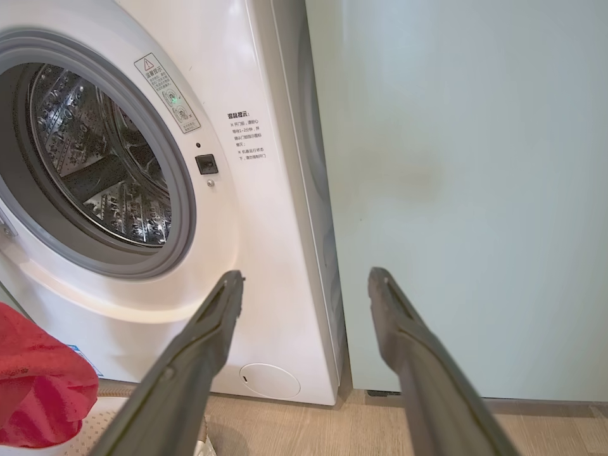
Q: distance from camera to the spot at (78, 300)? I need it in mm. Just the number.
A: 533
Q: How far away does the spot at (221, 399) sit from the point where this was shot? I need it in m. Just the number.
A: 0.624
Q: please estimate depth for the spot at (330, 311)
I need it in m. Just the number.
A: 0.437
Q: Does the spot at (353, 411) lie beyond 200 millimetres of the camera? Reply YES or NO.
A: YES
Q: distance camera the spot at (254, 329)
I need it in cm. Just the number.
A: 47.1
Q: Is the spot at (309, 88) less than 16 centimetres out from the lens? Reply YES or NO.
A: NO
